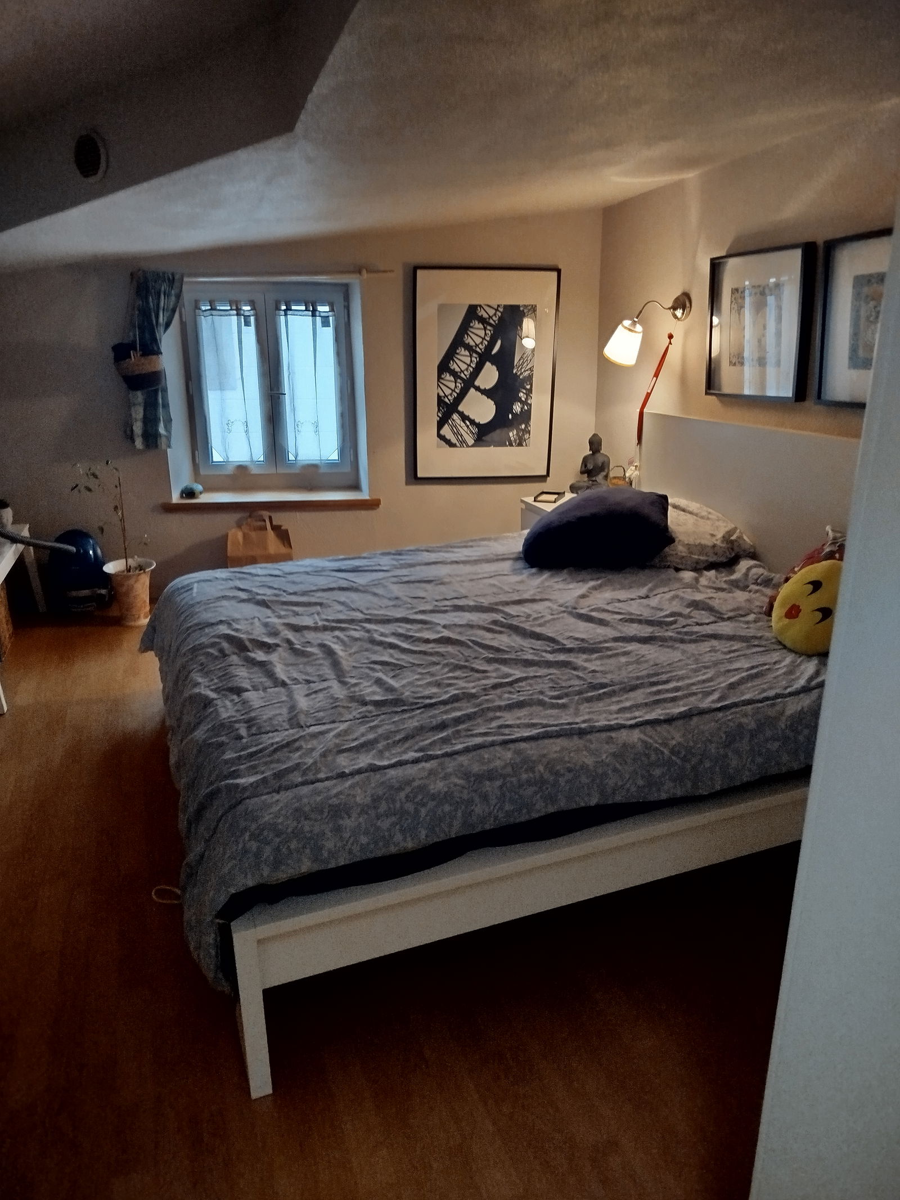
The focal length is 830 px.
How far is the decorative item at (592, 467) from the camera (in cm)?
407.9
